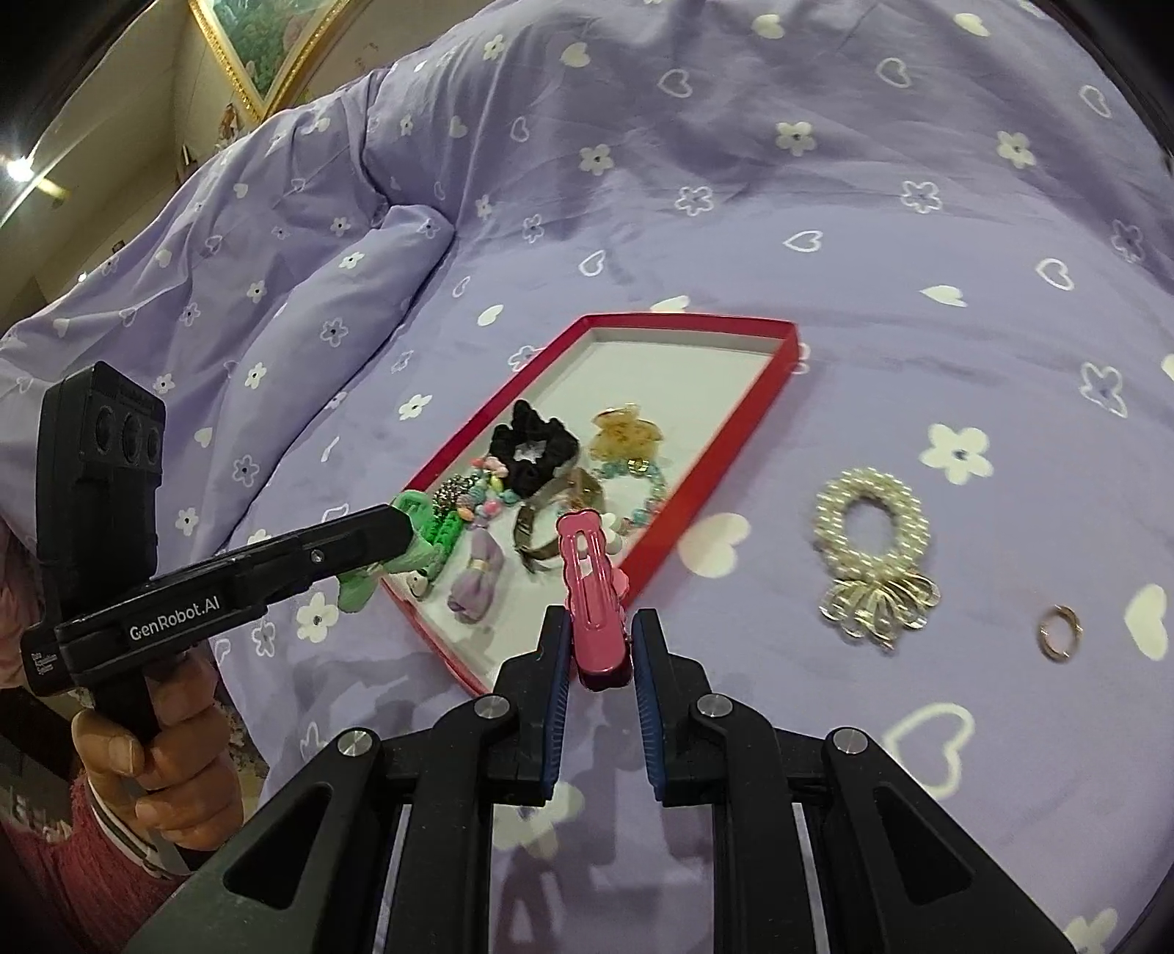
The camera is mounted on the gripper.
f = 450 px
What width must the gripper clear to close on the pink clip? No need to be exact. Approximately 15 mm.
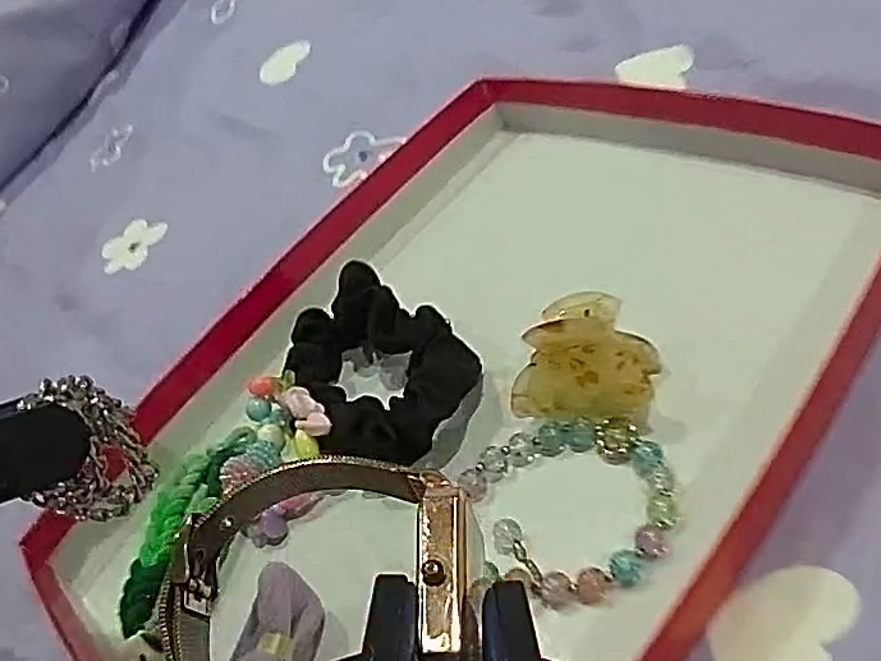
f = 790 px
What width must the gripper clear to close on the soft black fabric scrunchie? No need to be exact. Approximately 59 mm.
